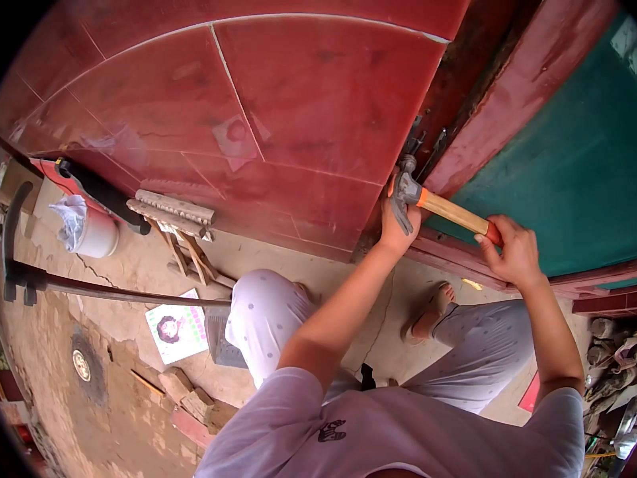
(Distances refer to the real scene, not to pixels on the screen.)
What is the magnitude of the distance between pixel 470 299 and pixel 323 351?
0.74m

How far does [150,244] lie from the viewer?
0.91 metres

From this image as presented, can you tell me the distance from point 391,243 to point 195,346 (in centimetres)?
84.1

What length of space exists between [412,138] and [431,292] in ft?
2.14

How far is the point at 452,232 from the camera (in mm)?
535

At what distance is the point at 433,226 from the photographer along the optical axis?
1.760 ft

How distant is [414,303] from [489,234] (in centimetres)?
56.6

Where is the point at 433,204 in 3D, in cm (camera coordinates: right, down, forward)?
(15.4, -4.8, 30.3)

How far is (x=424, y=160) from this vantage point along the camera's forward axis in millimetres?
354

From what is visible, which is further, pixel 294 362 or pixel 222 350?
pixel 222 350

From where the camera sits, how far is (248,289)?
1.234 ft

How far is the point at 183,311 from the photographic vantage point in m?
0.84

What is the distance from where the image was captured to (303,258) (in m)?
0.89

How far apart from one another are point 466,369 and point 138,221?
48.63 inches

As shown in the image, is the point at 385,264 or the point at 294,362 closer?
the point at 294,362

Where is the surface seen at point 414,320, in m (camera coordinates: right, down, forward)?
(0.334, 0.285, 0.776)

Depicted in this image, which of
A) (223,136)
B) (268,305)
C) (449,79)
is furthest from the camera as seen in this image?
(223,136)

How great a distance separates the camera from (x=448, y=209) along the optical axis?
301 mm

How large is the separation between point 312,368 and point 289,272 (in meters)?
0.54

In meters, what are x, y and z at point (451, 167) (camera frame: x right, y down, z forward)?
(0.174, -0.097, 0.280)

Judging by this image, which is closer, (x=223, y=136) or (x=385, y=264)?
(x=385, y=264)

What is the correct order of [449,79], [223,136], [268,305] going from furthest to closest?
[223,136]
[268,305]
[449,79]

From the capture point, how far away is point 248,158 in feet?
2.47
